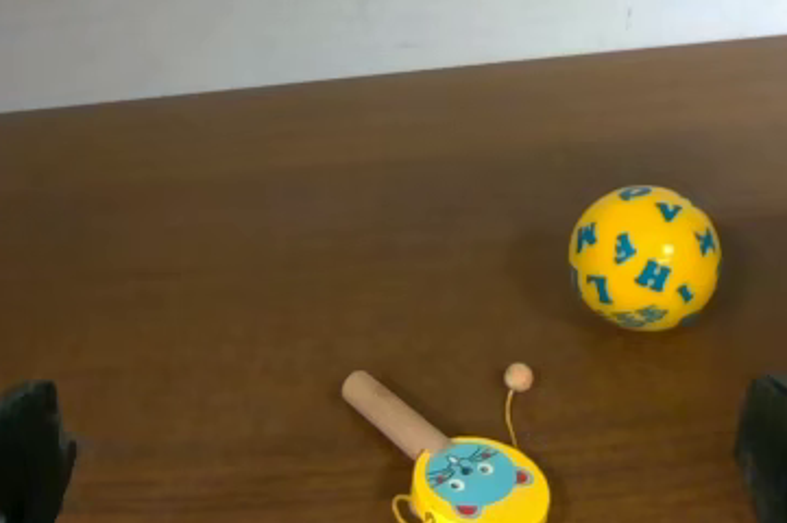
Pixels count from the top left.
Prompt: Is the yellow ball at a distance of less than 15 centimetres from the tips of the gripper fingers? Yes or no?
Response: No.

